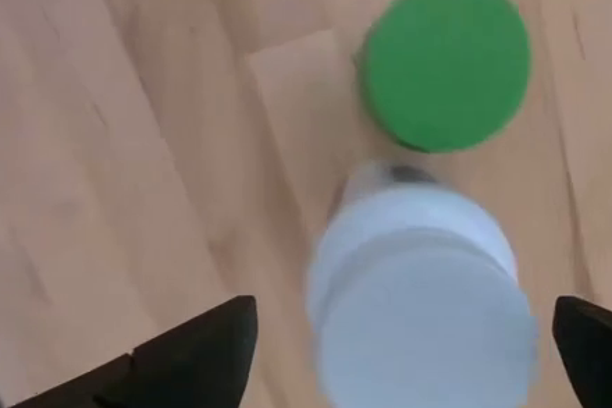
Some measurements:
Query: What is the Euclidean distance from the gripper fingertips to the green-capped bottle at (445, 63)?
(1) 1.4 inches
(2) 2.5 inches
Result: 2
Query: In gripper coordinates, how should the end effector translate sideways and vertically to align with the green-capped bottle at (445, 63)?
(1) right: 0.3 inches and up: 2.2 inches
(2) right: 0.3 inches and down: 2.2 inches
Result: 1
